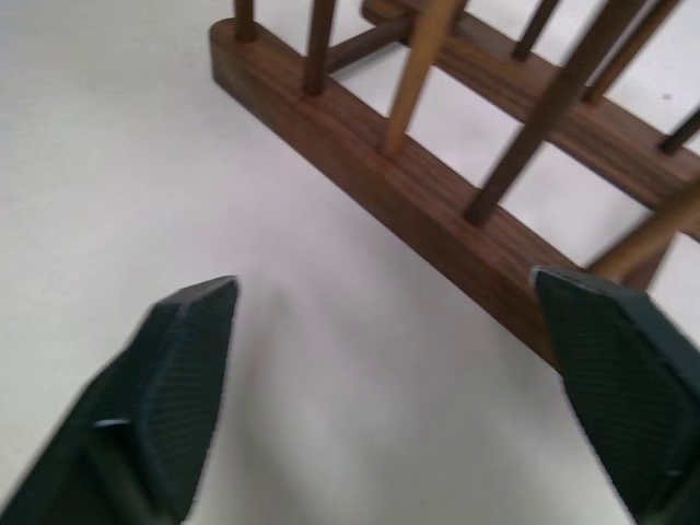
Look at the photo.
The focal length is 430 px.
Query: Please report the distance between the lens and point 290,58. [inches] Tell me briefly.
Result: Close to 6.6 inches.
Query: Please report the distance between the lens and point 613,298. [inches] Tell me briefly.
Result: Close to 2.9 inches.
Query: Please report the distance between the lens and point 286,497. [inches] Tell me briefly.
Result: Close to 4.0 inches.
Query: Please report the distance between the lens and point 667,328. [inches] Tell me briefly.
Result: Close to 2.6 inches.
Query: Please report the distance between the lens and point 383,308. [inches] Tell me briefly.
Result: Close to 5.4 inches.
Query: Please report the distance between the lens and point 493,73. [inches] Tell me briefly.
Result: Close to 7.9 inches.
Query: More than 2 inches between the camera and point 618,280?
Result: yes
